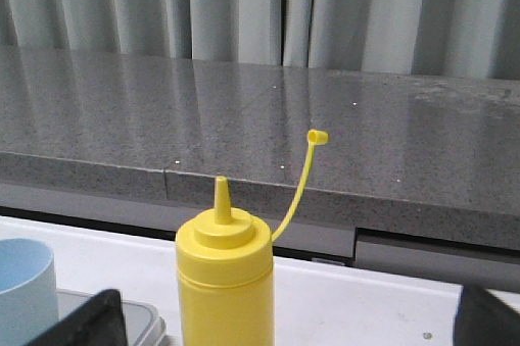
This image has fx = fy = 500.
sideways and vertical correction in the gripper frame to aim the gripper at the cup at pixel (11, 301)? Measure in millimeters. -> left by 190 millimeters, then down by 120 millimeters
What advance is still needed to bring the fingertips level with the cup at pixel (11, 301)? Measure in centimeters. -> 19.2 centimeters
